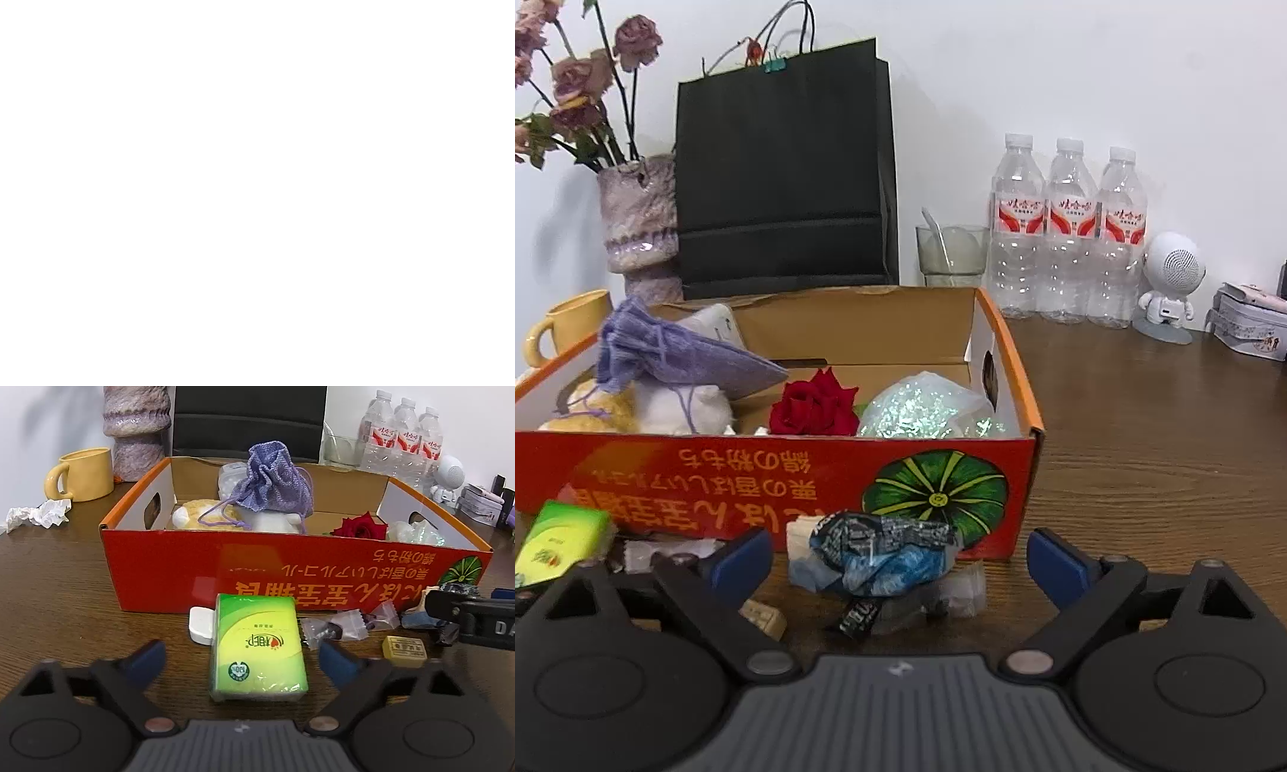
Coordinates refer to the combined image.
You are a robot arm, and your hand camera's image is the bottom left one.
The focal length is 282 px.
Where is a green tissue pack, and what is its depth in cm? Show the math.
Location: (258, 649)
Endpoints: (212, 647), (301, 647)
Size in the image = 301 - 212 = 89 px
Physical size ≈ 5.0 cm
Depth = focal length · physical size / size in the image = 282 · 5.0 / 89 = 15.8 cm
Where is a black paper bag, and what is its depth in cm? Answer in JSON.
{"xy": [252, 386], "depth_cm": 38.5}
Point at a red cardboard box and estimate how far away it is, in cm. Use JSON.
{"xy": [169, 581], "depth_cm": 18.6}
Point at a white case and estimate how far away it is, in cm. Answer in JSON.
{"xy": [201, 624], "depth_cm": 17.8}
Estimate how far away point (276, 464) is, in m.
0.196
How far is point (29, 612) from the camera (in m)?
0.188
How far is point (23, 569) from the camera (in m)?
0.237
